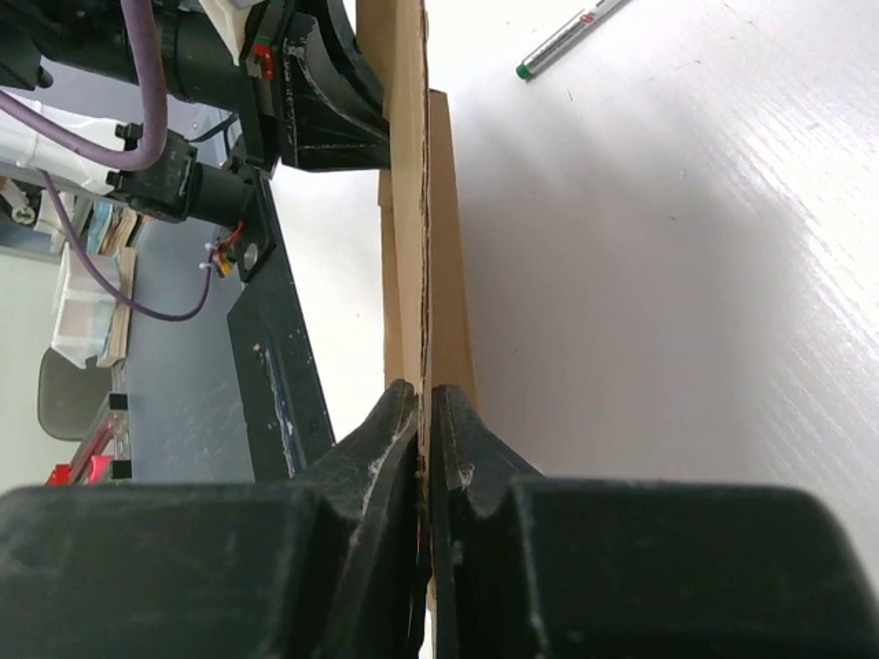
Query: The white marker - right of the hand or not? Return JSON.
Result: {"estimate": true}
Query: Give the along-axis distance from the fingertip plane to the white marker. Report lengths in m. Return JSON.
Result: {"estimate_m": 0.254}
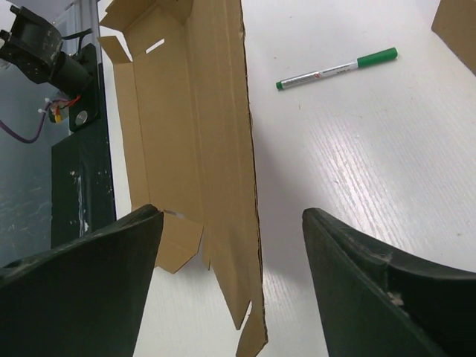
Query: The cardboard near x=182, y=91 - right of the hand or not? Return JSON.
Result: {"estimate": false}
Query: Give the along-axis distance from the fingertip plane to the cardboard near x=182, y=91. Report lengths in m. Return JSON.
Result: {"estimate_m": 0.177}
